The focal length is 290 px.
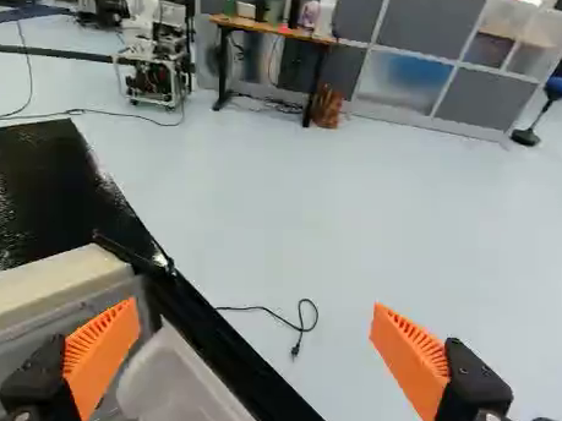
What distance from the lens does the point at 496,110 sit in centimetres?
330.5

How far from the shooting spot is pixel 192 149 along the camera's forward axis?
88.90 inches

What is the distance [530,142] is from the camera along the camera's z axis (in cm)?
351.2

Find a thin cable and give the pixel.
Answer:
(277, 316)

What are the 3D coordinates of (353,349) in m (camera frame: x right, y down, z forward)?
(0.288, 0.558, 1.143)

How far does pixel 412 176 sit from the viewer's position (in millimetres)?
2510

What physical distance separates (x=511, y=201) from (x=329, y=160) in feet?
4.711

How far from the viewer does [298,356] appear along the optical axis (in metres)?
1.071

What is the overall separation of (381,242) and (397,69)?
2225 millimetres

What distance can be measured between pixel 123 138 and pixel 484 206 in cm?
273.8

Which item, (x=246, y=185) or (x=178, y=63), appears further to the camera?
(x=178, y=63)

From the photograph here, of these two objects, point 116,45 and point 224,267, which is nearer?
point 224,267

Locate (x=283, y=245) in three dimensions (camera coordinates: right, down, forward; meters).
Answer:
(0.011, 0.192, 1.567)

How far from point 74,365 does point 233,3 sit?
10.633ft

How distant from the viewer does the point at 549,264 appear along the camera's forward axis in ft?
5.998

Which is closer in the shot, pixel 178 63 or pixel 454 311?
pixel 454 311

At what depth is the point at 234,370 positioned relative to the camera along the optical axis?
0.795 feet

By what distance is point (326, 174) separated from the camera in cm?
230.5
